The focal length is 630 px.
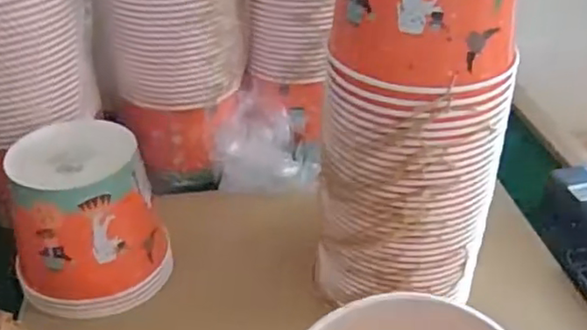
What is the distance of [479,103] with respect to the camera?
51.2 cm

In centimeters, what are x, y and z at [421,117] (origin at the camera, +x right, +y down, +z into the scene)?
(9.9, -3.7, 49.5)

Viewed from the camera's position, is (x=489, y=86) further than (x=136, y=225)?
No

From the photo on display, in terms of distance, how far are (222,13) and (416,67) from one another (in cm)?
32.3

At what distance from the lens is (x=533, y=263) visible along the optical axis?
0.696m

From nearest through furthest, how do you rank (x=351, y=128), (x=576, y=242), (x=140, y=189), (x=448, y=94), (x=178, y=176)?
(x=448, y=94), (x=351, y=128), (x=140, y=189), (x=576, y=242), (x=178, y=176)

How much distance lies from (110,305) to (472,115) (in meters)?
0.406

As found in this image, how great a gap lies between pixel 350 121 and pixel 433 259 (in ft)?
0.494

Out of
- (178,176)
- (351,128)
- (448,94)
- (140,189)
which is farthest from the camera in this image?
(178,176)

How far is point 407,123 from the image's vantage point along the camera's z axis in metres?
0.504

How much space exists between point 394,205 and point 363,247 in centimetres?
7.0

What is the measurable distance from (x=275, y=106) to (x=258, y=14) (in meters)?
0.128

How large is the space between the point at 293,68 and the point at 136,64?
19.8cm

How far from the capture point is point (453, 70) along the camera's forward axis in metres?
0.481

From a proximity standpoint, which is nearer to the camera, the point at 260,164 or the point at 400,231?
the point at 400,231

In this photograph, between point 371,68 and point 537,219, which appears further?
point 537,219

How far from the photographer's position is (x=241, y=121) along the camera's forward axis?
83.4 centimetres

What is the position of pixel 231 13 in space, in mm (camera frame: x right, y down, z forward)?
(-73, -177, 742)

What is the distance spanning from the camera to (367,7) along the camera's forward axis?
1.588 feet

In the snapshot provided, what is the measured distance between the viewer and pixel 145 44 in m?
0.728

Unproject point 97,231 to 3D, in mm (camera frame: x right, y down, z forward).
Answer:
(-188, 64, 596)

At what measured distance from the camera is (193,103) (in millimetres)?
754

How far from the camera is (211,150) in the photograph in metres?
0.817
